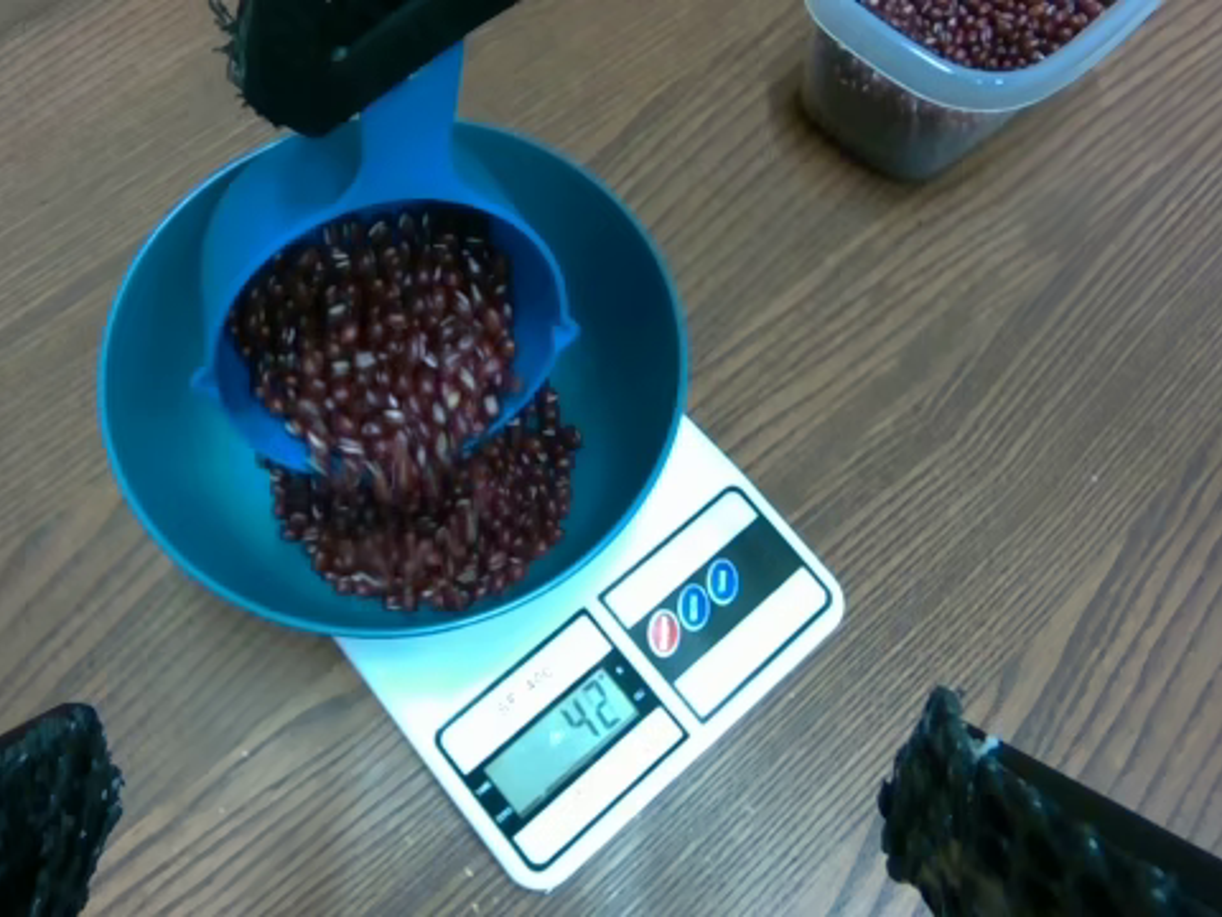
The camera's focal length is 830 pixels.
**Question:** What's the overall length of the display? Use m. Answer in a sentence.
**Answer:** The longest visible dimension of the display is 0.051 m.

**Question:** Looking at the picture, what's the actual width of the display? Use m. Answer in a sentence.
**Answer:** To fit around the display, the fingers should spread 0.021 m.

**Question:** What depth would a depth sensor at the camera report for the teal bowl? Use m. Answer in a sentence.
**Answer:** The camera depth at the teal bowl is 0.258 m.

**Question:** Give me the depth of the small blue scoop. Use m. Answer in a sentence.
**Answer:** In this image, the depth of the small blue scoop is roughly 0.157 m.

